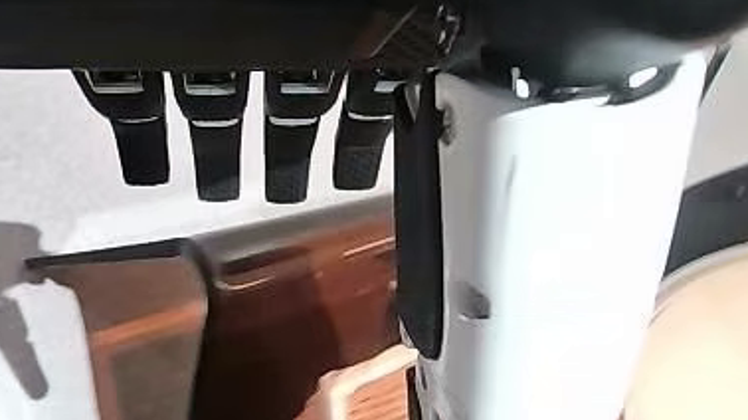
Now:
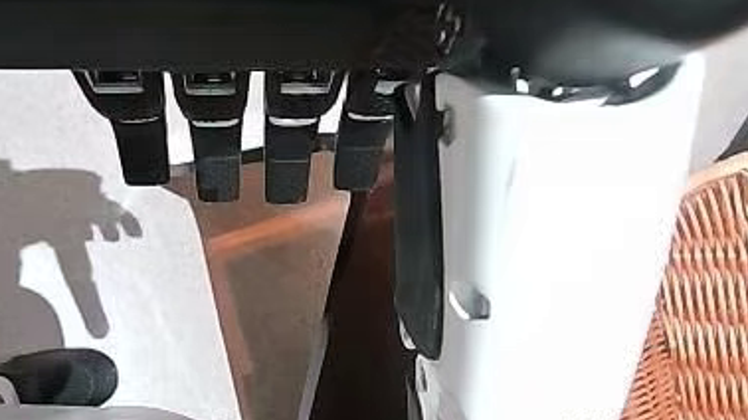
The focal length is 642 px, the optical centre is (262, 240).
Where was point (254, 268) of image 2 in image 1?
[142, 363]
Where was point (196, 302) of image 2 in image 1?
[73, 401]
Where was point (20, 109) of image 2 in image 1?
out of view
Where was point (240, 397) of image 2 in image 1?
out of view
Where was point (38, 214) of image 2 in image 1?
out of view
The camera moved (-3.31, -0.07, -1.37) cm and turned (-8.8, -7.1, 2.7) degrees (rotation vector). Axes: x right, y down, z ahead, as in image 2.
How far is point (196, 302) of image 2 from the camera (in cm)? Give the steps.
Match in image 1: (73, 401)
Lens distortion: small
With the camera's turn undone = (73, 401) rotated by (8.8, 7.1, -2.7) degrees = (166, 303)
Shift in x = 166 - 196 = -30 px
Pixels from centre = 166 - 262 = -96 px
Depth = (focal length × move right - pixels from centre × move ahead) / shift = (642 × (-3.31) - (-96) × (-1.37)) / (-30) = (-2125.02 - 131.52) / (-30) = -2256.54 / (-30) = 75.2 cm
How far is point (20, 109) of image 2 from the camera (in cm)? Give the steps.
Match in image 1: out of view, so can't triangulate
Depth ≈ 66.3 cm
